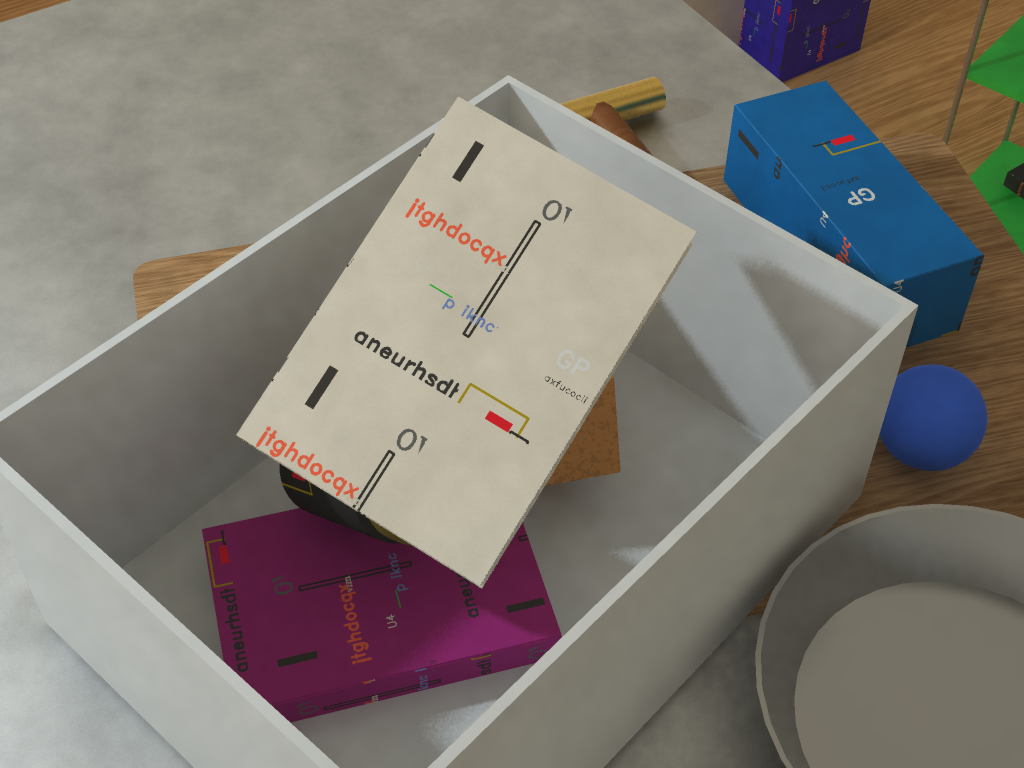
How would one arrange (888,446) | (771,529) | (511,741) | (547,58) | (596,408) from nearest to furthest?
(511,741), (771,529), (596,408), (888,446), (547,58)

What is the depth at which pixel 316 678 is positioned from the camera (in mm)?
791

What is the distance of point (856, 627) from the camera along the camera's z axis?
0.842 metres

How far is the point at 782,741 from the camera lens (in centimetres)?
75.6

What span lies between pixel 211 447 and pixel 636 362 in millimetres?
290

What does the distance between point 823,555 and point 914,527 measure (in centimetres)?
6.1

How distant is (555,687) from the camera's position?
65.4 centimetres

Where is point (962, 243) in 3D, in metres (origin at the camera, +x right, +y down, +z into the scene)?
(0.297, -0.093, 0.952)

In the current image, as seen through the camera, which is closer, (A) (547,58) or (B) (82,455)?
(B) (82,455)

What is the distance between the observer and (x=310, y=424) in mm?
741

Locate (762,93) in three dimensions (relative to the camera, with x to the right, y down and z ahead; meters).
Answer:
(0.204, -0.237, 1.180)

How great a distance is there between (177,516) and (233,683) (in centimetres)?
27.2

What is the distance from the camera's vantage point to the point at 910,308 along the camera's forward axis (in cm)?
77.7

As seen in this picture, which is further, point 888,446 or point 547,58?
point 547,58

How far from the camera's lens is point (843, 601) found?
84.9cm

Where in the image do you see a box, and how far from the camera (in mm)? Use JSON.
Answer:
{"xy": [851, 201], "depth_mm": 980}

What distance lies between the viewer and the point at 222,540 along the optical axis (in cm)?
85.2

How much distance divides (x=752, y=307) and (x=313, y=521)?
0.957 ft

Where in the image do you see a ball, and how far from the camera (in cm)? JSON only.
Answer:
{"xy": [934, 418], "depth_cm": 87.2}
